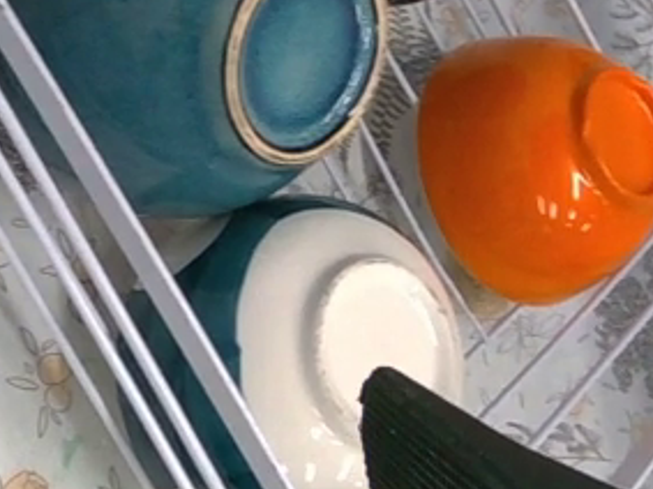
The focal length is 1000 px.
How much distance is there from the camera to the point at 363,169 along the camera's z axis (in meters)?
0.436

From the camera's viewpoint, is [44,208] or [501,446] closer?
[501,446]

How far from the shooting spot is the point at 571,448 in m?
0.479

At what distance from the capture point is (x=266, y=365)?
0.278 m

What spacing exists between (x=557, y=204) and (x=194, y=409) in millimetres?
178

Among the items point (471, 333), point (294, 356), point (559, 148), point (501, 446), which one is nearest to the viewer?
point (501, 446)

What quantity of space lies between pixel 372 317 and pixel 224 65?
90 millimetres

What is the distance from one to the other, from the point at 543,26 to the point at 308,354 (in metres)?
0.313

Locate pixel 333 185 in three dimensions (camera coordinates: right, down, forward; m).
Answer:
(0.001, -0.024, 0.422)

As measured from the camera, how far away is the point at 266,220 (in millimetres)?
301

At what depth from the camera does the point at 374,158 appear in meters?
0.440

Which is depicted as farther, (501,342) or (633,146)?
(501,342)

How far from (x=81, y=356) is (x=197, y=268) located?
0.061 m

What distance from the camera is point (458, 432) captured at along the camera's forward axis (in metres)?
0.117

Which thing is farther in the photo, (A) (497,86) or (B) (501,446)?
(A) (497,86)

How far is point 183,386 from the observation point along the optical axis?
0.943 feet

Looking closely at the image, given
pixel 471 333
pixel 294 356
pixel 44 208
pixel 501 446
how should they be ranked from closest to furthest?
pixel 501 446 < pixel 294 356 < pixel 44 208 < pixel 471 333

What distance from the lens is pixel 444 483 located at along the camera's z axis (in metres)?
0.113

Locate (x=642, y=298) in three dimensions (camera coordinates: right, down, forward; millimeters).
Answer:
(154, 27, 538)

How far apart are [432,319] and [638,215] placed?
139 mm

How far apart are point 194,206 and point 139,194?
1.7 cm

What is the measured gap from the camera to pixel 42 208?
332mm

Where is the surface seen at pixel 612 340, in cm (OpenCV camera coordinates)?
(13.4, 4.6, 51.5)
